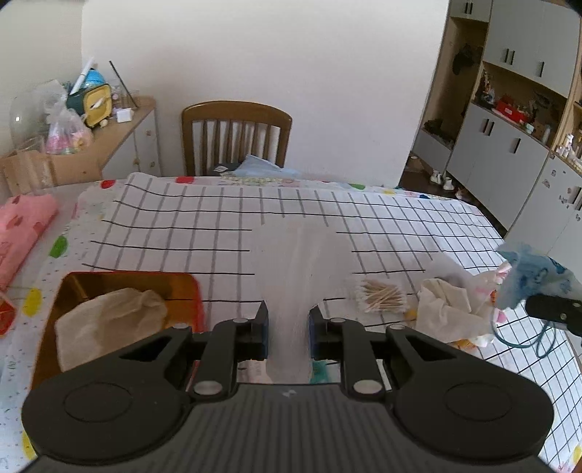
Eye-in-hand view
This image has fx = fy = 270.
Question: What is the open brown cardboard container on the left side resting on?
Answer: It is resting on the table with the striped covering.

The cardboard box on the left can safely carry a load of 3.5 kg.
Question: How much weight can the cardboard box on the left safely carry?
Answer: 3.5 kg

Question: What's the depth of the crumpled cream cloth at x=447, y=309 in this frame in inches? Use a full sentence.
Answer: The scene depth at the crumpled cream cloth at x=447, y=309 is 12.6 in.

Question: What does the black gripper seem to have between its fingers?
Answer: A thin, white, sheet-like material

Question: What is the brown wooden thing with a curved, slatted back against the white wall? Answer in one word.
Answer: Chair

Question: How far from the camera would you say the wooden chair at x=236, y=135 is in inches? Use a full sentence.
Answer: From where the picture was taken, the wooden chair at x=236, y=135 is about 42.5 in away.

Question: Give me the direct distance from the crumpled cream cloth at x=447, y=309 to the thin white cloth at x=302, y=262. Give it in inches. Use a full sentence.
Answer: Between the crumpled cream cloth at x=447, y=309 and the thin white cloth at x=302, y=262, the distance is 11.3 in.

